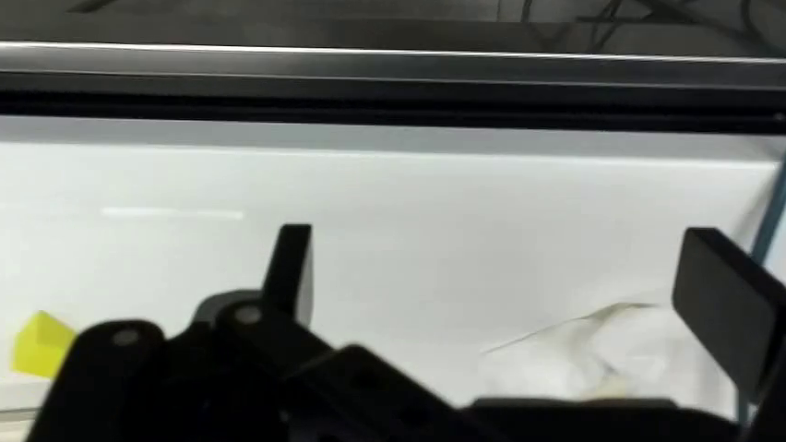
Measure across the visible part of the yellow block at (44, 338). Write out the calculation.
Physical span ≈ 3.5 cm
Edge pixels: (27, 373), (54, 319)
Span in pixels = √((54 - 27)² + (373 - 319)²) = 60 px
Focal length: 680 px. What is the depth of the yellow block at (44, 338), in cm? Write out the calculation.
Distance = focal length × physical span / span in pixels = 680 × 3.5 / 60 = 39.7 cm
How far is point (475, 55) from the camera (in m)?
0.390
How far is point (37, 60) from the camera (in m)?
0.394
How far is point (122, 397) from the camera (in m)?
0.094
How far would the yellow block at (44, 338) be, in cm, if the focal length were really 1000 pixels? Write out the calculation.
Distance = focal length × physical span / span in pixels = 1000 × 3.5 / 60 = 58.3 cm
